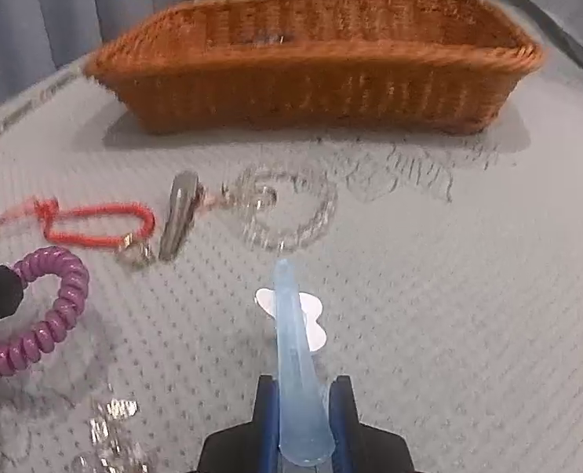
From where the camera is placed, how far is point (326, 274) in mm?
197

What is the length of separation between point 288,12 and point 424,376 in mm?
357

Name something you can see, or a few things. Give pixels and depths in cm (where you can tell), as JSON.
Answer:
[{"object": "pale blue hair clip", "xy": [294, 380]}, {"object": "bed", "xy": [544, 333], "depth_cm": 16.5}, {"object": "wicker basket", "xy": [316, 70], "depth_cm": 26.4}]

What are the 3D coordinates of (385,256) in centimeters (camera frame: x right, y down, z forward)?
(4.0, 0.8, 20.3)

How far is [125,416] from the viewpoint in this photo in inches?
5.93

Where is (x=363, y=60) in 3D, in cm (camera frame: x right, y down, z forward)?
(3.8, -9.5, 24.8)

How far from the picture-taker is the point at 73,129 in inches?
14.42

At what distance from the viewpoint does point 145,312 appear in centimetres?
18.9

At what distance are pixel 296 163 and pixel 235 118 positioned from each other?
0.215 ft

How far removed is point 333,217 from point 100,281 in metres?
0.112

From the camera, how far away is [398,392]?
0.150 m

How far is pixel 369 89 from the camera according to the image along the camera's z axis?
10.75 inches

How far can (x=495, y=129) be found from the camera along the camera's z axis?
0.305 metres

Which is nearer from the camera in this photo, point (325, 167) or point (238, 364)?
point (238, 364)

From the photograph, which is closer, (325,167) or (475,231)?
(475,231)

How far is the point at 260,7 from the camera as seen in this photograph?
0.406 metres

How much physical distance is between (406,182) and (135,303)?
14.9cm

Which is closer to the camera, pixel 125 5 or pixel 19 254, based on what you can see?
pixel 19 254
